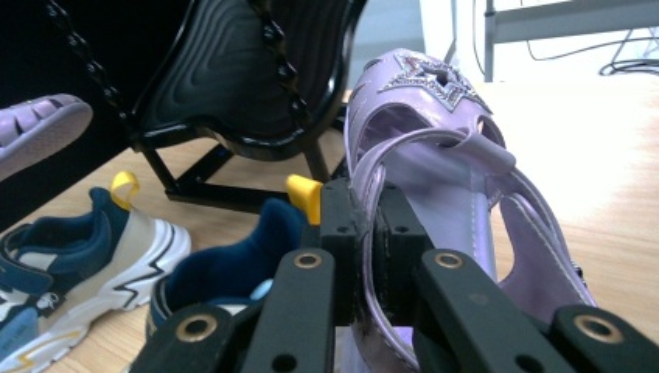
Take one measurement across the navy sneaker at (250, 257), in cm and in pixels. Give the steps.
Actual size ≈ 10.0 cm
Endpoints: (148, 331), (306, 218)
Size in the image = sqrt((306 - 148)^2 + (331 - 218)^2) = 194 px
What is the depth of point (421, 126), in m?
0.11
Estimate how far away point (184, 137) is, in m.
0.35
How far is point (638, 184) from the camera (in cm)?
27.3
